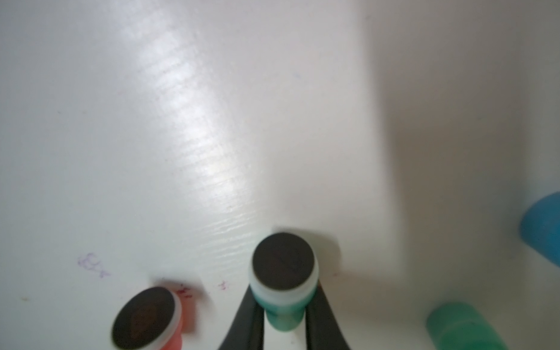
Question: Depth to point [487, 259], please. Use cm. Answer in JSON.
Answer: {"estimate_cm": 9.0}

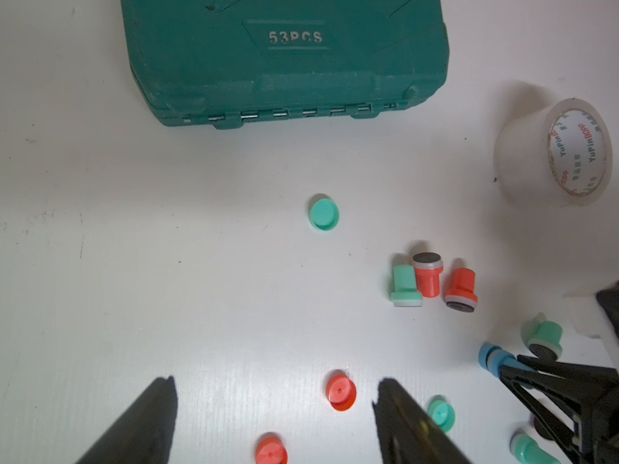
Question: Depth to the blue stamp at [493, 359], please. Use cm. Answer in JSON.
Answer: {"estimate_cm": 31.0}

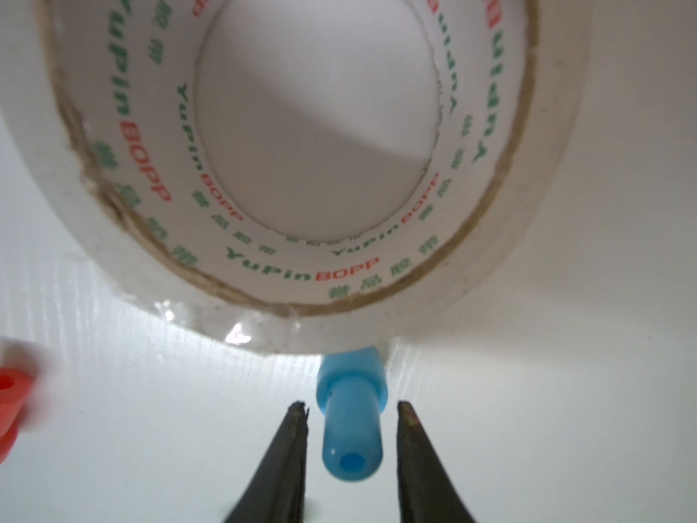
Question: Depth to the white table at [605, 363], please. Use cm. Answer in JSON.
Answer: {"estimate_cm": 12.3}

